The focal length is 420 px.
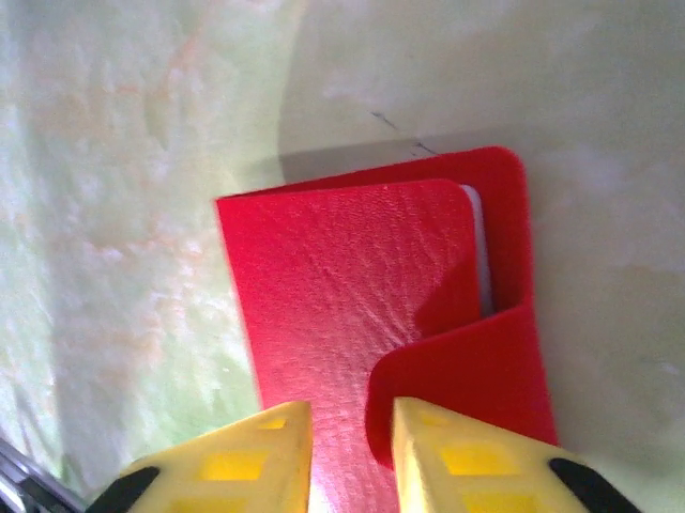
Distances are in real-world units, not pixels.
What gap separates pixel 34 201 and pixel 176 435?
146mm

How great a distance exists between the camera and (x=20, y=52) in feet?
0.62

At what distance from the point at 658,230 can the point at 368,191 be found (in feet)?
0.18

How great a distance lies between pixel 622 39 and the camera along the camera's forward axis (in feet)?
0.23

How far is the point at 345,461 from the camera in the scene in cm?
10.9

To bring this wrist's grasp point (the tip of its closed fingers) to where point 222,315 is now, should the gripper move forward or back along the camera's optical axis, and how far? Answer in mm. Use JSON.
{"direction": "forward", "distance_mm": 60}

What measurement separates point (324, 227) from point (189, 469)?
5.5cm

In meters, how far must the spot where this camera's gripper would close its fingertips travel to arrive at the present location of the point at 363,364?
0.01

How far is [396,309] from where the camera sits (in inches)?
3.61

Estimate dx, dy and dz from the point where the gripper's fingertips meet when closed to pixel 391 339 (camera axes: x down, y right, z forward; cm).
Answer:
(-1.8, 0.9, 0.1)

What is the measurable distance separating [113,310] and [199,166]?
0.346 ft

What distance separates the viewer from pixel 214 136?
0.13m

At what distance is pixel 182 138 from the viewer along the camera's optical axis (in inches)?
5.54

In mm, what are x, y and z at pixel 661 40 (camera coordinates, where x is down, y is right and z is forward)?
(-36, 52, 68)

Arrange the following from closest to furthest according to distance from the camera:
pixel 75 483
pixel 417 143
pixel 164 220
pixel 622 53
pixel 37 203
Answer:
pixel 622 53
pixel 417 143
pixel 164 220
pixel 37 203
pixel 75 483

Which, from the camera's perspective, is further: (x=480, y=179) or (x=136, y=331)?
(x=136, y=331)

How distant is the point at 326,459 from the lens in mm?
111

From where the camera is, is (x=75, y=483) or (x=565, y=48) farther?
(x=75, y=483)

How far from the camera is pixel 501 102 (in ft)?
0.27

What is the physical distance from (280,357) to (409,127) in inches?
2.68

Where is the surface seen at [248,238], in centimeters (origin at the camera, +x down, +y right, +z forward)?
(-0.5, -2.5, 11.0)

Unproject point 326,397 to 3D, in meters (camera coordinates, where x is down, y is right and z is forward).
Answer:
(0.036, -0.005, 0.108)

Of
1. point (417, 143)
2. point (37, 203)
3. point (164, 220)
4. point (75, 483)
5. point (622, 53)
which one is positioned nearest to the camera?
point (622, 53)

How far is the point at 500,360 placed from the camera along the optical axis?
8.1cm

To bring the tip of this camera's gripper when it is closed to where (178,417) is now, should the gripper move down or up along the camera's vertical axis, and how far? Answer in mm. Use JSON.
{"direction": "down", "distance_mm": 38}

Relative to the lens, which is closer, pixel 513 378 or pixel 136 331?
pixel 513 378

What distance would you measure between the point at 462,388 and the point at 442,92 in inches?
2.44
